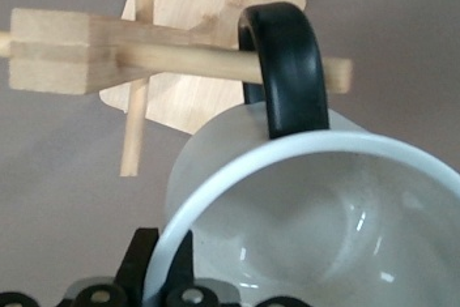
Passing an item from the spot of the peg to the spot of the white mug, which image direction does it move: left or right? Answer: Right.
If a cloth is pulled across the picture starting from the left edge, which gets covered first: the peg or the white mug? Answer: The peg.
